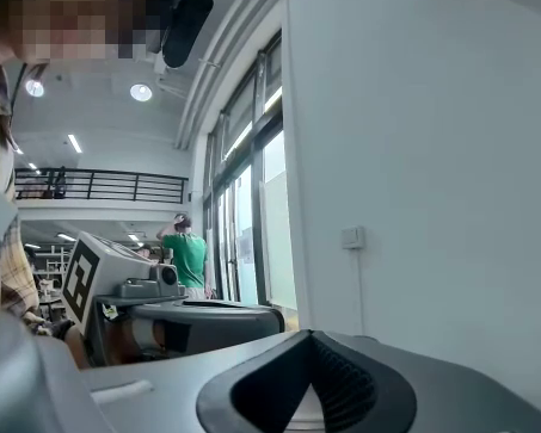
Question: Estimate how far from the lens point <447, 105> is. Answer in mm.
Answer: 368 millimetres.

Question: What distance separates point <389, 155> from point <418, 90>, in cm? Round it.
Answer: 28 centimetres.

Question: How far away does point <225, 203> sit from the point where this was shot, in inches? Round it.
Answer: 118 inches.

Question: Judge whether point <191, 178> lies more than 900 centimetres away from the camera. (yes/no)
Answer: No.

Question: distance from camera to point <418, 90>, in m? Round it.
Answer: 0.45 metres.

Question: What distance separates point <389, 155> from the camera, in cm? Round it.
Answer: 54 centimetres.

